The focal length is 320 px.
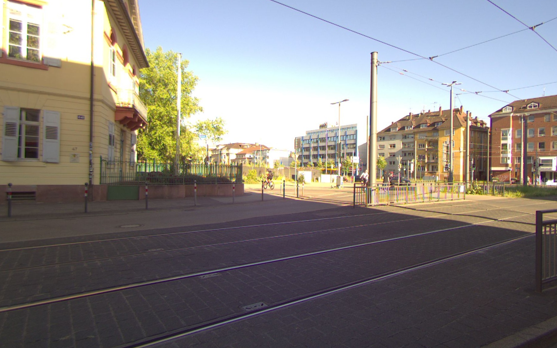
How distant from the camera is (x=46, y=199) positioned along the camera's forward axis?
1302 centimetres

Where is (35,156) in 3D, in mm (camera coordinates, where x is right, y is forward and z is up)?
(-9876, 12963, 685)

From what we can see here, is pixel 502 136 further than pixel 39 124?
Yes

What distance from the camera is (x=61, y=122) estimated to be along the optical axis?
521 inches

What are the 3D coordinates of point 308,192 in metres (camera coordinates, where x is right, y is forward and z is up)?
(1.97, 21.03, -1.20)

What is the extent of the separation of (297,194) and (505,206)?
1011cm

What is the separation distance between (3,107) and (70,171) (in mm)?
3189

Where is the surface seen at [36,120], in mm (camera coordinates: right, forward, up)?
(-9799, 12911, 2087)

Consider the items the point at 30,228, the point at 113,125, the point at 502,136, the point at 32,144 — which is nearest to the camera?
the point at 30,228

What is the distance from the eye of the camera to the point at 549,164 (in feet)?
237

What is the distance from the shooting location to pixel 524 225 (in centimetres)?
867

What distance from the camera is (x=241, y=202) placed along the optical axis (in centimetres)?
1466

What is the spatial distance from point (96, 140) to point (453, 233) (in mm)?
13977

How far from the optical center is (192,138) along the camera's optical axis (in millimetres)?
60922

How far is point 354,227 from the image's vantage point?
25.4ft

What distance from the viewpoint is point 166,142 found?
179 feet

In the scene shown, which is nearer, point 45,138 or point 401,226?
point 401,226

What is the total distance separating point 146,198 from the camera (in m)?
14.6

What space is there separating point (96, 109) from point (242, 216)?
9095 millimetres

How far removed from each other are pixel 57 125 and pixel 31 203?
3202mm

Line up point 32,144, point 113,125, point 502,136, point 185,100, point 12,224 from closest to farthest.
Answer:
point 12,224 → point 32,144 → point 113,125 → point 185,100 → point 502,136

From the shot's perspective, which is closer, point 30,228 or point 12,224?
point 30,228

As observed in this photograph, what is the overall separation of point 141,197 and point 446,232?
42.3 ft
